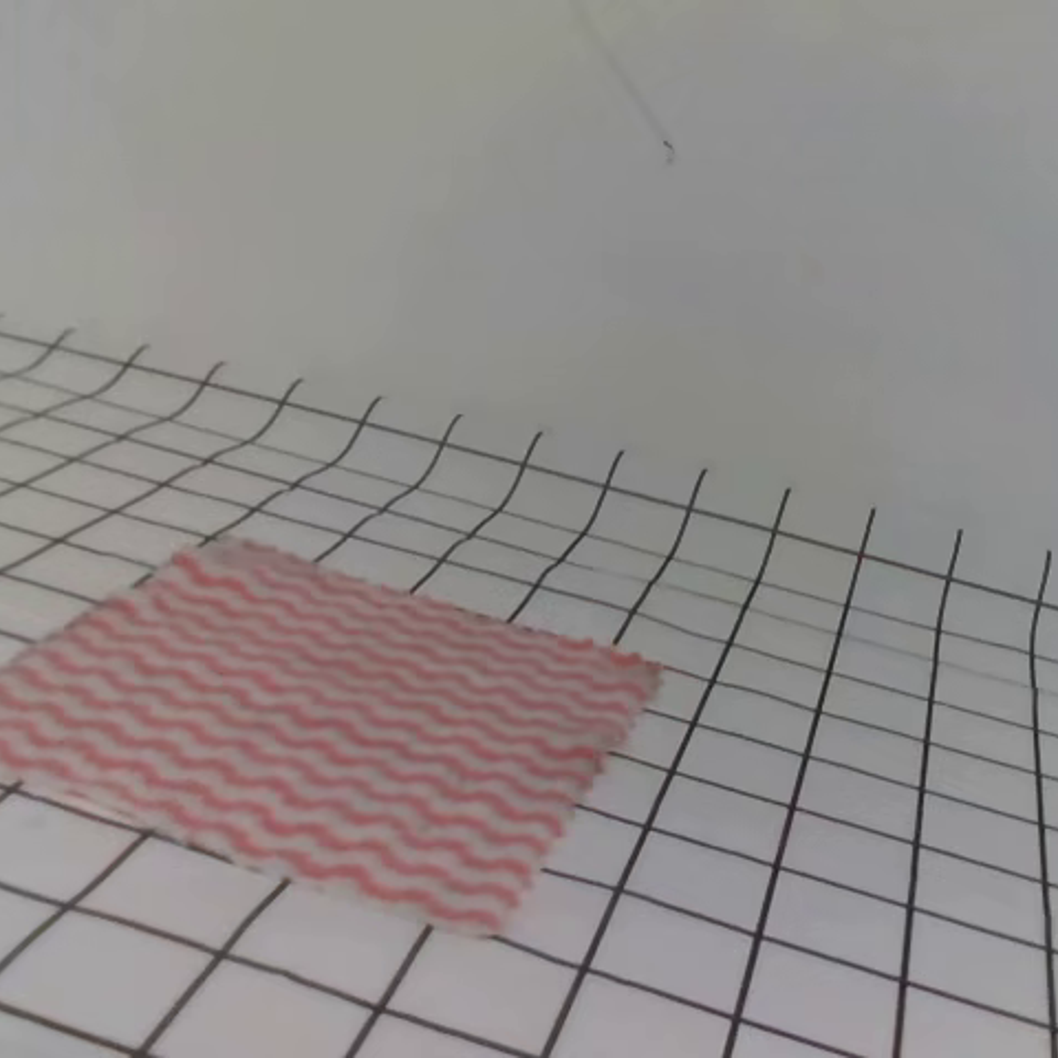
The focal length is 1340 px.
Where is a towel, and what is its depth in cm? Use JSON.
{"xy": [305, 730], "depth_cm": 50.7}
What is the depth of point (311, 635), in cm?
55.9
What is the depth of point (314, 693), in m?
0.526
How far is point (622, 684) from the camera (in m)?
0.574
